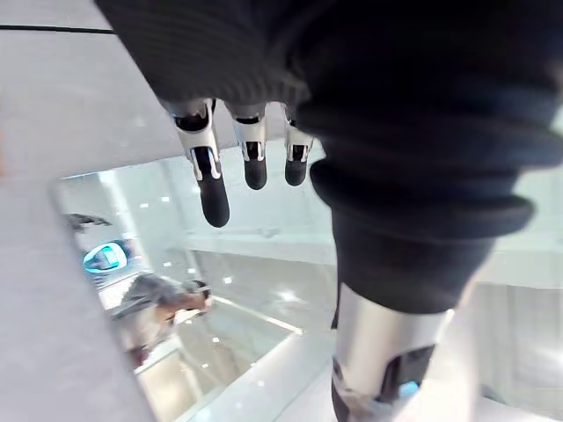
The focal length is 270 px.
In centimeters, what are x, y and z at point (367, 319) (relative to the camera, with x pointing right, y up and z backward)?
(2.6, -3.4, -9.0)

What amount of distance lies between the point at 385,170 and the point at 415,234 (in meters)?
0.017

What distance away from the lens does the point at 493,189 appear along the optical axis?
64 millimetres

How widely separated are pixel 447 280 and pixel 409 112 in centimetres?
4.9

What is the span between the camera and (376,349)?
94 millimetres

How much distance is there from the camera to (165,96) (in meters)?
0.094

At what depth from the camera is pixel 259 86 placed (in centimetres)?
8.2

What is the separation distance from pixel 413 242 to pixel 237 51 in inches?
2.63

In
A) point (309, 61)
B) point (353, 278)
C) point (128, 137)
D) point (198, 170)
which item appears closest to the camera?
point (309, 61)

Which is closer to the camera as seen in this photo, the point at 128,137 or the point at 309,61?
the point at 309,61

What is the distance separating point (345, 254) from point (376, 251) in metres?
0.013

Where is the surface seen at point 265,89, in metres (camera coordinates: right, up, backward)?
(-0.008, 0.041, -0.083)

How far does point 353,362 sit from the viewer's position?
0.103 m

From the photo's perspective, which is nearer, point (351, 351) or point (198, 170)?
point (351, 351)

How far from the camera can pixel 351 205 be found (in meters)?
0.067

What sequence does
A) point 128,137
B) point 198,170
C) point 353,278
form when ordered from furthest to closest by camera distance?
1. point 128,137
2. point 198,170
3. point 353,278

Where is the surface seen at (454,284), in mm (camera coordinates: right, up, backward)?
(48, -19, -77)

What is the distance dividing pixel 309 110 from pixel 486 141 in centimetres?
4.1

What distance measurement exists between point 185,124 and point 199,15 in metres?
0.061

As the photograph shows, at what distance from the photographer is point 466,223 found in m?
0.063

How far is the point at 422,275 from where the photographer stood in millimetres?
73

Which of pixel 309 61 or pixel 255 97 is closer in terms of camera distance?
pixel 309 61

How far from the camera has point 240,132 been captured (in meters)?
0.153
